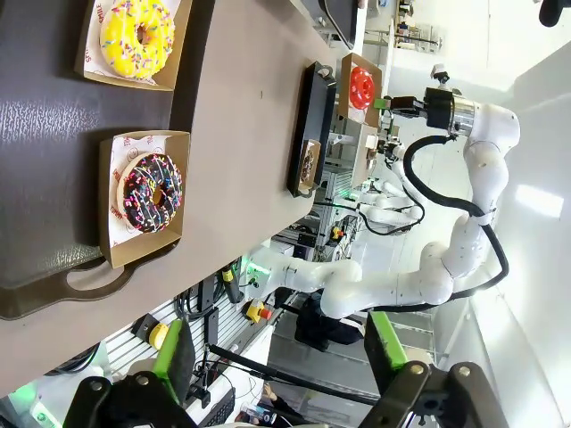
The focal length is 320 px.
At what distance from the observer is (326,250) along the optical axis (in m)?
2.841

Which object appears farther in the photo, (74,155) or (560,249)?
(560,249)

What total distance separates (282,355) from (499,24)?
5.561m

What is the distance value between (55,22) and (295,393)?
3411 mm

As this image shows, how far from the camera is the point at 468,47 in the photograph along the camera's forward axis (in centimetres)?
359.5

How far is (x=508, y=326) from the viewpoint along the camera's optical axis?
221.4 cm

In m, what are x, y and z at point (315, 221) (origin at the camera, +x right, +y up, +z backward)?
(0.261, -0.031, -2.766)

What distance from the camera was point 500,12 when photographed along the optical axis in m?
3.239

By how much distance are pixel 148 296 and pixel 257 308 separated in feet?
2.664

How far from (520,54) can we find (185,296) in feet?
16.148

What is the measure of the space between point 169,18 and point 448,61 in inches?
180.92

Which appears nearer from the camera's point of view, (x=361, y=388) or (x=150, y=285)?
(x=150, y=285)

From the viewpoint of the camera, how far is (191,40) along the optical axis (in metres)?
0.366

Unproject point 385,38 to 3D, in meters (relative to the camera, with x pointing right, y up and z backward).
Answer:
(1.314, 2.335, -3.618)

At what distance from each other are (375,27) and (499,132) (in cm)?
392.2

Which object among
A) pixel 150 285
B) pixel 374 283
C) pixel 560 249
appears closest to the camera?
pixel 150 285

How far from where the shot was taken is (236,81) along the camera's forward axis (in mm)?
518

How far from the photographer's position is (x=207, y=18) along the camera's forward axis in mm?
359

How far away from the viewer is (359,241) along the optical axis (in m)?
3.696

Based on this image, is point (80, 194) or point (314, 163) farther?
point (314, 163)

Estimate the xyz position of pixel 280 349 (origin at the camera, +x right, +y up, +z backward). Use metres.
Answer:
(-0.057, -1.729, -3.993)

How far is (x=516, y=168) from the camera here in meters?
2.975

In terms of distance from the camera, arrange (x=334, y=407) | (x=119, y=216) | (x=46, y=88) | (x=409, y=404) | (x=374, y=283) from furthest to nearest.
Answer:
(x=334, y=407) > (x=374, y=283) > (x=119, y=216) > (x=46, y=88) > (x=409, y=404)
